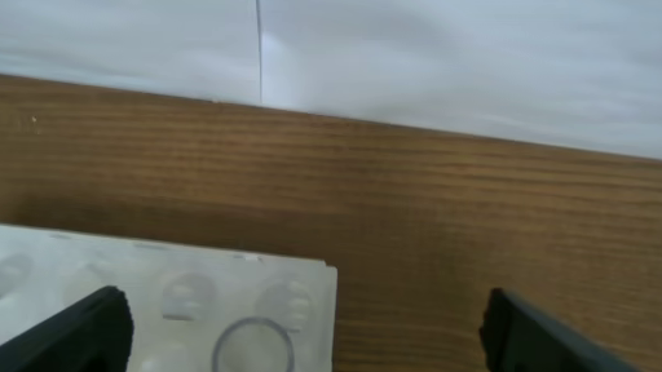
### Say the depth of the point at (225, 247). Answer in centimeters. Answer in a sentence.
The z-distance from the camera to the point at (225, 247) is 23.1 centimeters.

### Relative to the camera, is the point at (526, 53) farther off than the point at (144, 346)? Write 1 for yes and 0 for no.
1

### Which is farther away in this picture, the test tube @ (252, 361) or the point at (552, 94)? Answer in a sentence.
Depth comparison of the test tube @ (252, 361) and the point at (552, 94): the farther is the point at (552, 94).

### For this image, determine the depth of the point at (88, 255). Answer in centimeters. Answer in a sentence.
From the viewpoint of this photo, the point at (88, 255) is 13.3 centimeters away.

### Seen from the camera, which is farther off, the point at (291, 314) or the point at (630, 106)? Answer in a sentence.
Of the point at (291, 314) and the point at (630, 106), the more distant from the viewpoint is the point at (630, 106).

